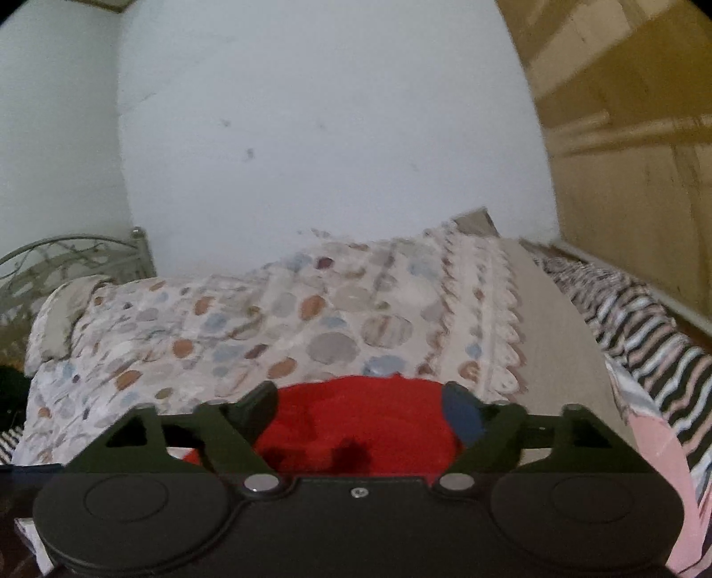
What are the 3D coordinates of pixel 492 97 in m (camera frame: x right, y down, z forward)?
(0.589, -0.934, 1.181)

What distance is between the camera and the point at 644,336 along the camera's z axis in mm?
341

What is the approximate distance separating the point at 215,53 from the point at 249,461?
2.09 meters

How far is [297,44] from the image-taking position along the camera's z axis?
1.26 meters

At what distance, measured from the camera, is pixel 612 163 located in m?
0.69

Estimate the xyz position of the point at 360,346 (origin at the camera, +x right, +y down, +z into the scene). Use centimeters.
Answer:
(0.1, 6.0, 50.9)

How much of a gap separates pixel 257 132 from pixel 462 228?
111.3 cm

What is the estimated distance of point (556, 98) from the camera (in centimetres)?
88.9

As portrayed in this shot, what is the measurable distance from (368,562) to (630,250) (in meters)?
1.05

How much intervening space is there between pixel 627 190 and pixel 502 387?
0.78m

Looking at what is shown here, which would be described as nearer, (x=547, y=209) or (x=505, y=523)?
(x=505, y=523)

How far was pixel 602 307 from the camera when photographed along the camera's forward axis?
0.46 meters

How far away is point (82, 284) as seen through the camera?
922 mm

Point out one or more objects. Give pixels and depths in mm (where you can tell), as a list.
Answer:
- bedspread (267, 320): 660 mm
- wooden wardrobe (623, 156): 612 mm
- striped cloth (645, 338): 337 mm
- white wall (312, 134): 1417 mm
- red garment (356, 423)

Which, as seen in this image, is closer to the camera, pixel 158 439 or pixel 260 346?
pixel 158 439

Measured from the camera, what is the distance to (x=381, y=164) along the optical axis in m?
1.41

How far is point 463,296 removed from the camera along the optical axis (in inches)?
21.30

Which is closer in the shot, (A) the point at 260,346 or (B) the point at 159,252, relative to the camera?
(A) the point at 260,346
